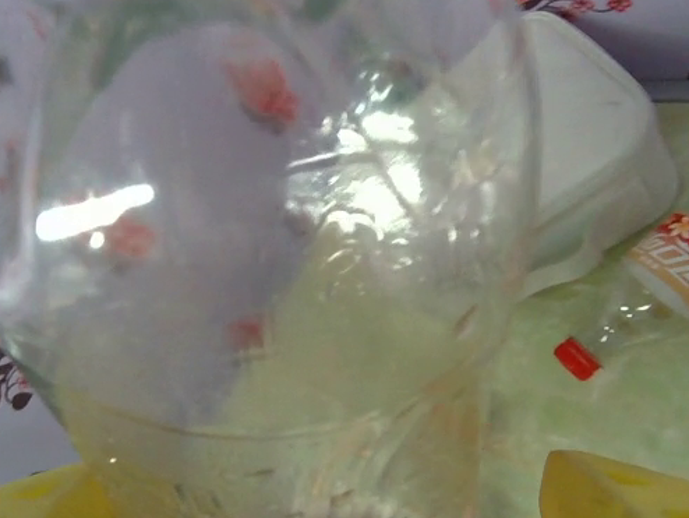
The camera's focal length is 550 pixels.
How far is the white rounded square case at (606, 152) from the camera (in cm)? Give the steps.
Physical size ≈ 8.8 cm
Edges: (543, 153), (668, 152)
Size in pixels = sqrt((668 - 543)^2 + (153 - 152)^2) = 125 px
Depth = focal length * physical size / size in pixels = 550 * 8.8 / 125 = 38.7 cm
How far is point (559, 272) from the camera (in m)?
0.422
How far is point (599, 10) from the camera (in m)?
0.475
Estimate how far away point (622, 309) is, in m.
0.413
